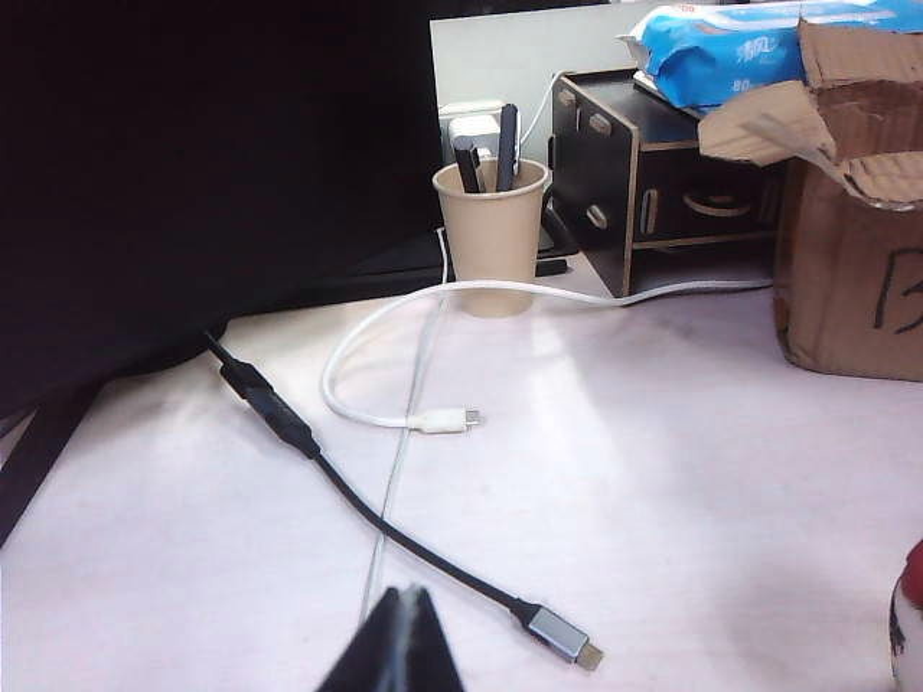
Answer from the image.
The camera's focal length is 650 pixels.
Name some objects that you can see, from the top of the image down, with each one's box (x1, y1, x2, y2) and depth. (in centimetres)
1. blue wipes package: [623, 0, 923, 108], 41.5 cm
2. black monitor: [0, 0, 440, 418], 32.9 cm
3. brown cardboard box: [699, 23, 923, 381], 33.9 cm
4. white power adapter: [438, 99, 503, 164], 57.0 cm
5. black pen: [496, 104, 519, 192], 45.2 cm
6. black pen: [453, 136, 486, 193], 43.3 cm
7. beige paper cup: [433, 159, 549, 317], 42.4 cm
8. white USB cable: [320, 280, 772, 434], 35.3 cm
9. black adapter cable: [205, 332, 603, 670], 23.9 cm

